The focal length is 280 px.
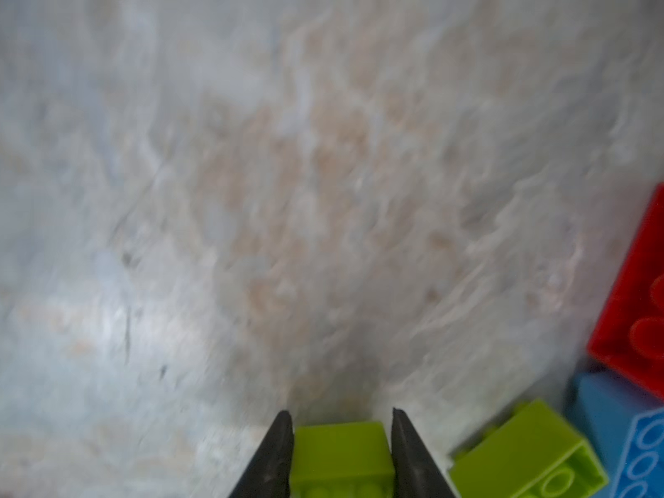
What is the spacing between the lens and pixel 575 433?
93mm

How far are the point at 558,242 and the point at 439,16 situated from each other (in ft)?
0.258

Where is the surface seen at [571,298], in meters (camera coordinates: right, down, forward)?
(0.091, 0.018, 0.104)

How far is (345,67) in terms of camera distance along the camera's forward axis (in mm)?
74

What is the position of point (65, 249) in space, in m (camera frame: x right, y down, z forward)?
(-0.069, 0.000, 0.074)

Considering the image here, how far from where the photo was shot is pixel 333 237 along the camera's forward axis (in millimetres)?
84

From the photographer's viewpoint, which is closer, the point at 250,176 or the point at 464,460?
the point at 250,176

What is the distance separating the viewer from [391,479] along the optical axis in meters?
0.074

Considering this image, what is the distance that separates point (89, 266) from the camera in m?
0.075

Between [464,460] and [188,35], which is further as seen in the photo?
[464,460]

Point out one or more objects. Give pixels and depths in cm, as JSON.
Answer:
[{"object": "lime brick", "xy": [341, 452], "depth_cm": 7.9}]

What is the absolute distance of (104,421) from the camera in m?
0.086

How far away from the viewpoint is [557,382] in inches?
4.46

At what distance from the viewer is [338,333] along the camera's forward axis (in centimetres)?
9.3

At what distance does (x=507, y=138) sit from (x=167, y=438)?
0.142 meters

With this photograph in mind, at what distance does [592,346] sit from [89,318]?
17.7 centimetres

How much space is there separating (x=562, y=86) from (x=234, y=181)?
0.329ft
